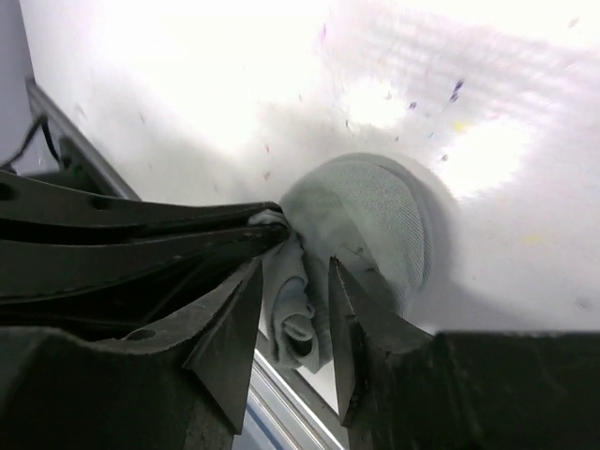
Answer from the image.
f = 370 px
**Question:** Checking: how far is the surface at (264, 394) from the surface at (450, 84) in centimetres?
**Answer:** I get 23.6 centimetres.

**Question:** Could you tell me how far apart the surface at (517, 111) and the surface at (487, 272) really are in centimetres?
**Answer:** I get 5.3 centimetres.

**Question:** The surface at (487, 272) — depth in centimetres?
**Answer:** Its depth is about 12.5 centimetres.

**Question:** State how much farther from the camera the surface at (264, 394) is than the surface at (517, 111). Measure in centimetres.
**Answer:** About 15.9 centimetres.

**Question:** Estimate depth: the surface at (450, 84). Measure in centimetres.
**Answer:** Around 11.8 centimetres.

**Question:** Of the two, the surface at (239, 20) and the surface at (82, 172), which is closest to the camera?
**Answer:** The surface at (239, 20) is nearer.

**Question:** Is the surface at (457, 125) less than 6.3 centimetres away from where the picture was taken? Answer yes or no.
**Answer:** No

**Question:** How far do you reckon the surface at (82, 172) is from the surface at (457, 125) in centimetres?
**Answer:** Estimated: 44.3 centimetres.

